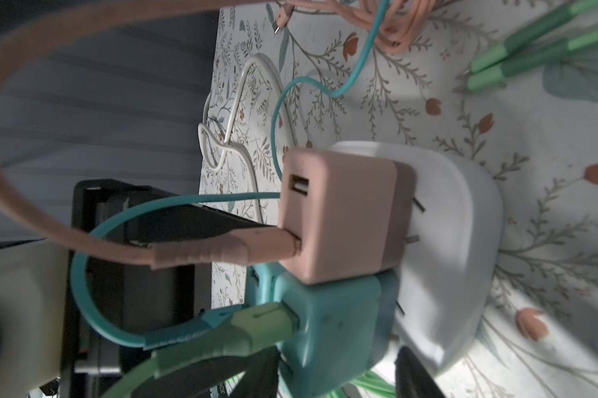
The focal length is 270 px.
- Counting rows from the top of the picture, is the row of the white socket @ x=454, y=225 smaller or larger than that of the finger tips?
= smaller
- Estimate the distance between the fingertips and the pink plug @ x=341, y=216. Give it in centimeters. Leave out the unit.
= 4.9
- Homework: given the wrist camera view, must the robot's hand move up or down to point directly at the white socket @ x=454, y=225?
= up
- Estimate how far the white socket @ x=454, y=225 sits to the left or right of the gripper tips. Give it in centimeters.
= 4.3 right
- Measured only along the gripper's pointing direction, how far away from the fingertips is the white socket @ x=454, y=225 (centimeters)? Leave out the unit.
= 1.9
